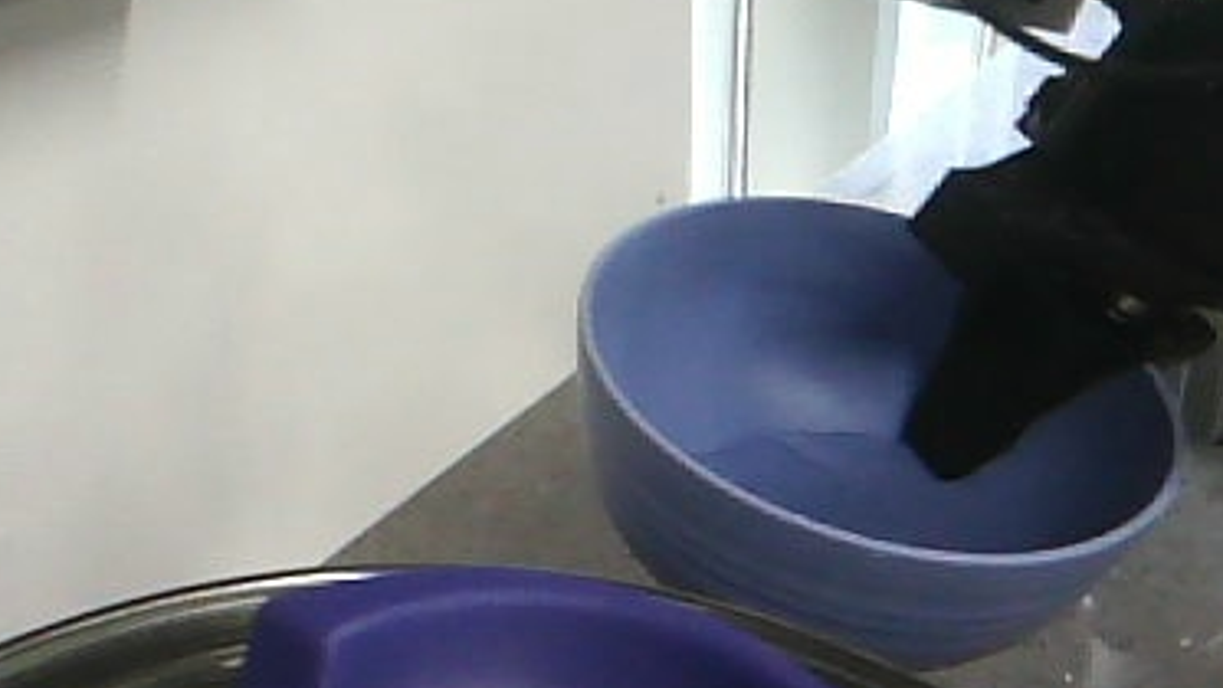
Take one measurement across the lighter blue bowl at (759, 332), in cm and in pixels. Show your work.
Actual size ~ 14.6 cm
Opposite edges: (580, 329), (1150, 527)
Apparent size = sqrt((1150 - 580)**2 + (527 - 329)**2) = 603 px
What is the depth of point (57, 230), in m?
0.525
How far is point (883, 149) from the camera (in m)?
1.109
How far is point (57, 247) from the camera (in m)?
0.526
